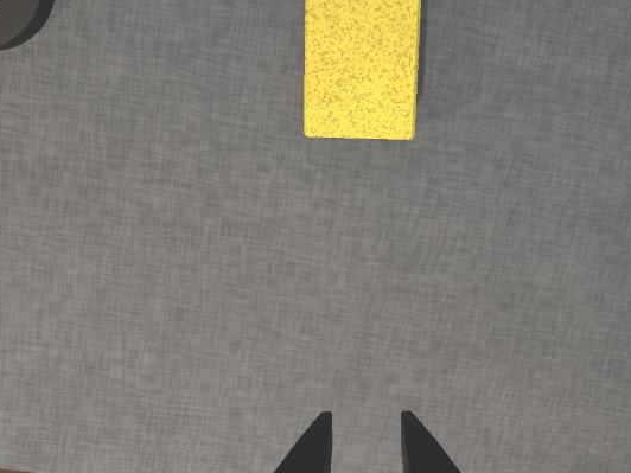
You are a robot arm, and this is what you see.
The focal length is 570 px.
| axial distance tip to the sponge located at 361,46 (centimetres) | 20 |
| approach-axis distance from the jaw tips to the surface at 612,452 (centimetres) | 26 |
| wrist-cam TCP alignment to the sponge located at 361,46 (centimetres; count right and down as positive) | (+0, -11) |
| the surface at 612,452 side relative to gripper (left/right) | right |
